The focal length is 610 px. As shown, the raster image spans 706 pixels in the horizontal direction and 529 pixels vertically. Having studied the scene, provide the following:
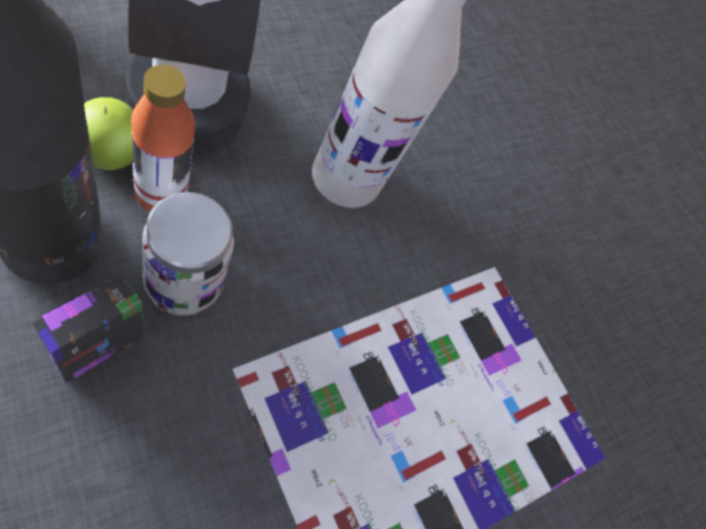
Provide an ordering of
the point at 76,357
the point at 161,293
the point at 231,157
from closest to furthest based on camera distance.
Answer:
1. the point at 76,357
2. the point at 161,293
3. the point at 231,157

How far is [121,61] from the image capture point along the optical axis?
62.3cm

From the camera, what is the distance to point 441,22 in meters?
0.439

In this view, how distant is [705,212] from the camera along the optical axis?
0.783 m

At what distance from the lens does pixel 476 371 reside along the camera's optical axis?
0.596 metres

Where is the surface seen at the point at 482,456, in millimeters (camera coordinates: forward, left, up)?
(562, -116, -173)

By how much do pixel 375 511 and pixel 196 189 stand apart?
336 millimetres

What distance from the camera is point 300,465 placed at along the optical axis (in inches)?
20.04

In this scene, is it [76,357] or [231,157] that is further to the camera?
[231,157]

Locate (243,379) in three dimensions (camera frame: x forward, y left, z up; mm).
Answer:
(525, 95, -100)

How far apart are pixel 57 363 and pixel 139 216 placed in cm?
17.4

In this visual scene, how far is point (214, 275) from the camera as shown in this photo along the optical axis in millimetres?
470

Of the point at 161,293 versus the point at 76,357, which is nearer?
the point at 76,357

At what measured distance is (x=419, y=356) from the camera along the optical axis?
1.917ft

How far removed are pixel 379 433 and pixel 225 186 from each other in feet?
0.909

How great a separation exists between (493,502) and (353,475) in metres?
0.129

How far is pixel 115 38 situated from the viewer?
0.633 m
